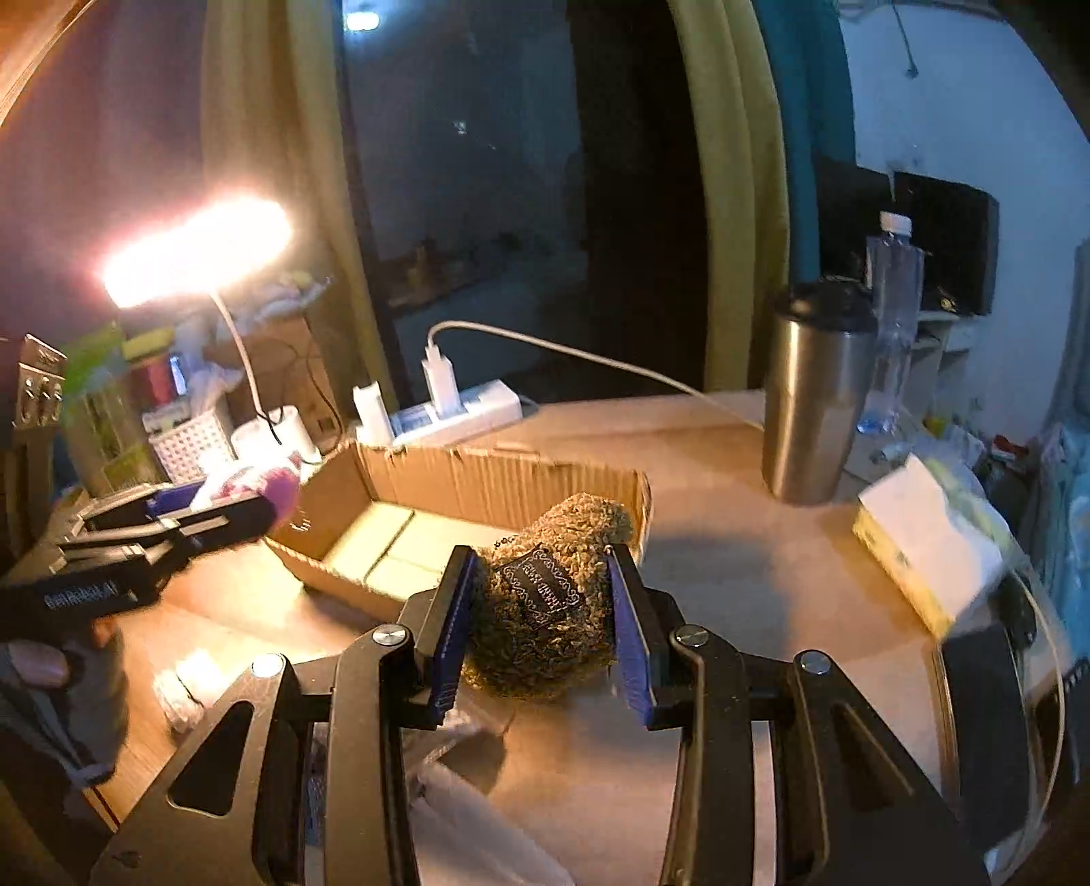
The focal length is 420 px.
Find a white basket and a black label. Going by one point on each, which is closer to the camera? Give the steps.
White basket: pixel (179, 447), depth ≈ 34.6 cm
Black label: pixel (539, 579), depth ≈ 11.2 cm
Compare the depths: 11.2 < 34.6
Closer: black label
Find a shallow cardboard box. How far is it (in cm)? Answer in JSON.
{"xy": [376, 524], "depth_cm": 34.8}
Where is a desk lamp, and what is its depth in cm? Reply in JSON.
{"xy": [236, 235], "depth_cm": 22.3}
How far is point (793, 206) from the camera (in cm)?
67.1
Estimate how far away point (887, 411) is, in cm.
33.7
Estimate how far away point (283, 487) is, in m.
0.15
